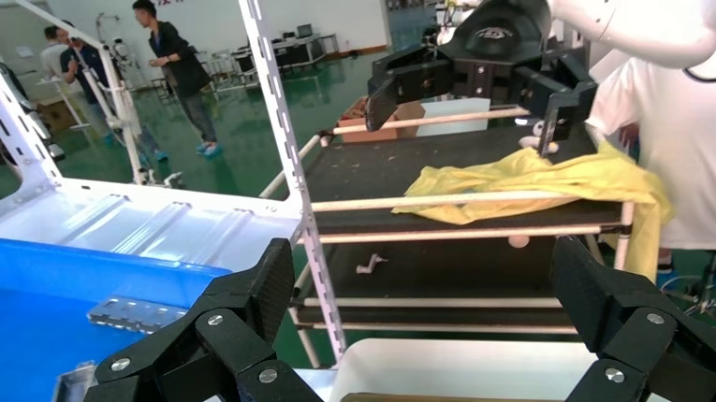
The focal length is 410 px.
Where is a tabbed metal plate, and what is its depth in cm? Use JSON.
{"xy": [127, 313], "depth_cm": 46.4}
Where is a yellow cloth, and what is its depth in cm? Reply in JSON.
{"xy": [602, 177], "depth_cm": 105.3}
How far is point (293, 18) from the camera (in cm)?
573.9
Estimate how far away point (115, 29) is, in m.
5.175
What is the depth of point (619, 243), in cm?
110.0
